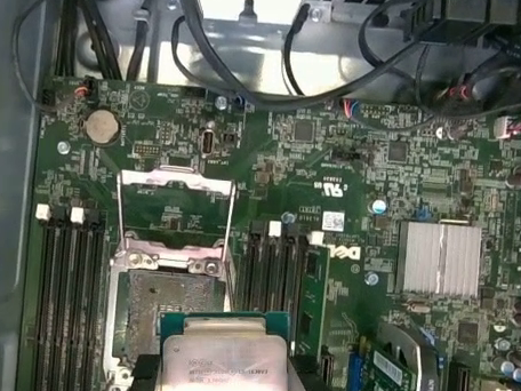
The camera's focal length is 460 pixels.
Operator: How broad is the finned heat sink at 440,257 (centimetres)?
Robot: 4.6
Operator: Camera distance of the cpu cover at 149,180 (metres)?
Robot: 0.234
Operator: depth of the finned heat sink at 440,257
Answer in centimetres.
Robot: 26.4
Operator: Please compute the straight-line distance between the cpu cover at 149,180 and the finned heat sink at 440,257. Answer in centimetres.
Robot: 17.5
